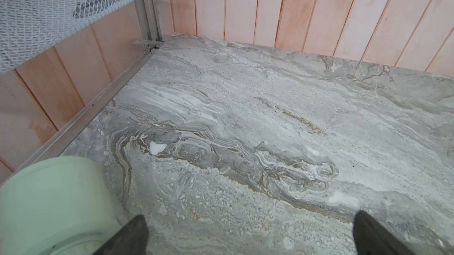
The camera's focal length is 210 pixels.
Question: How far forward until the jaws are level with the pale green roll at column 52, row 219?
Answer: 2 cm

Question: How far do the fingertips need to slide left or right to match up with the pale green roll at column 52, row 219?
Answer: 11 cm to the left

